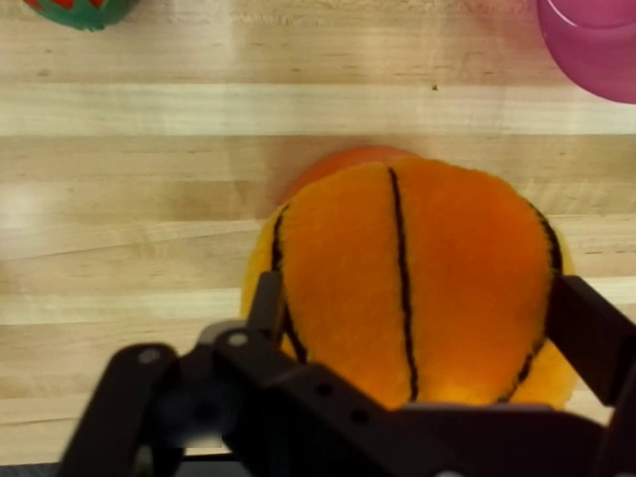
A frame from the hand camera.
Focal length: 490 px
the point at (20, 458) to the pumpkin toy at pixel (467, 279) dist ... 44 cm
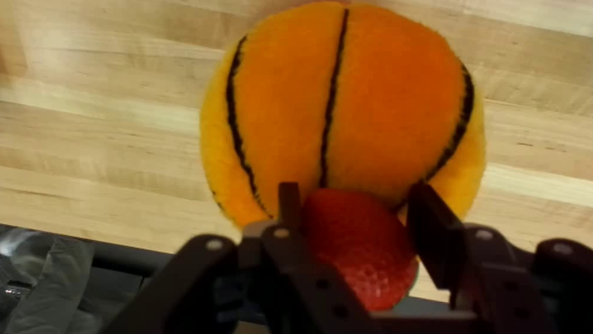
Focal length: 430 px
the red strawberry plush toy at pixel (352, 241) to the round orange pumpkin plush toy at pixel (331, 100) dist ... 6 cm
